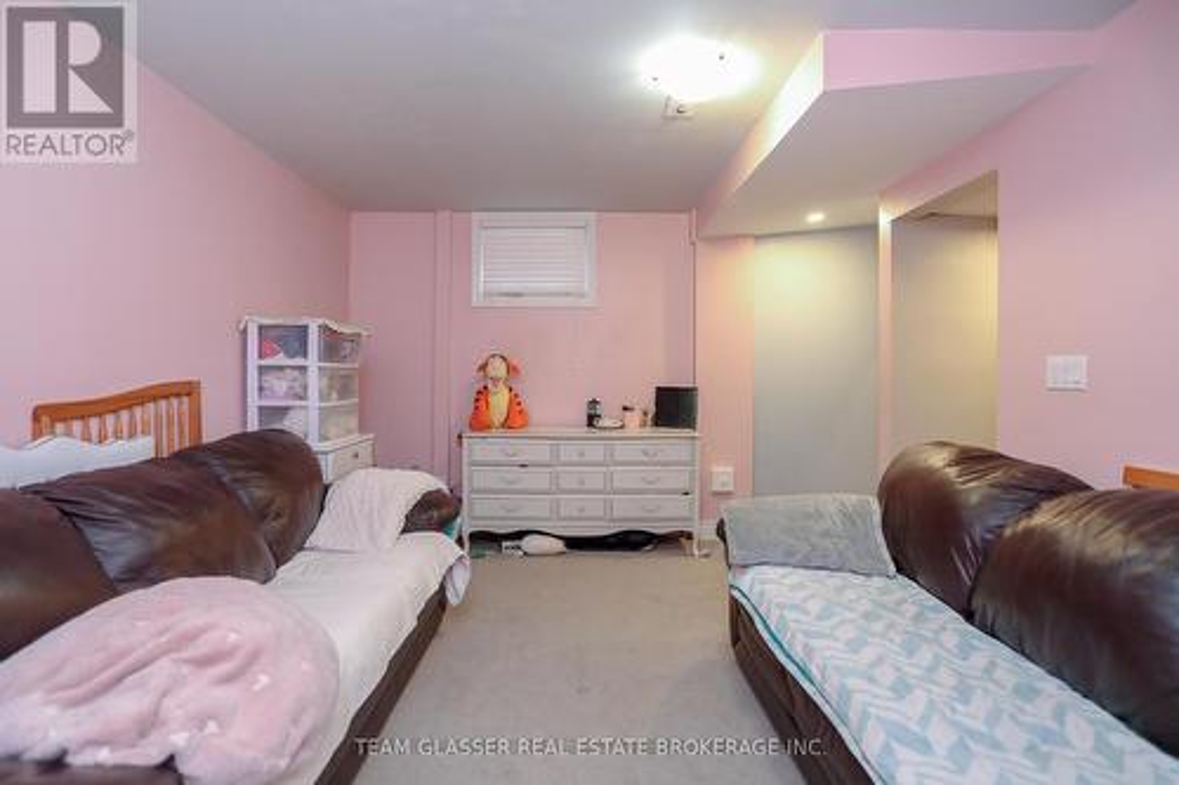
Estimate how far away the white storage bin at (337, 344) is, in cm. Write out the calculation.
Edges: (318, 344), (361, 344)
True size ≈ 23.6 cm
Size in the image = 361 − 318 = 43 px
Focal length ≈ 580 px
Depth = focal length × true size ÷ size in the image = 580 × 23.6 ÷ 43 = 318.3 cm
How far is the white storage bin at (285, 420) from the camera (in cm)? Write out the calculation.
Edges: (255, 418), (309, 422)
True size ≈ 26.8 cm
Size in the image = √((309 − 255)² + (422 − 418)²) = 54 px
Depth = focal length × true size ÷ size in the image = 580 × 26.8 ÷ 54 = 287.9 cm
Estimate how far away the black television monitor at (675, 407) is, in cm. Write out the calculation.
Edges: (653, 407), (698, 407)
True size ≈ 30.8 cm
Size in the image = 698 − 653 = 45 px
Depth = focal length × true size ÷ size in the image = 580 × 30.8 ÷ 45 = 397.0 cm
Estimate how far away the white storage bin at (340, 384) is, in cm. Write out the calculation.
Edges: (318, 384), (358, 385)
True size ≈ 22.2 cm
Size in the image = √((358 − 318)² + (385 − 384)²) = 40 px
Depth = focal length × true size ÷ size in the image = 580 × 22.2 ÷ 40 = 321.9 cm
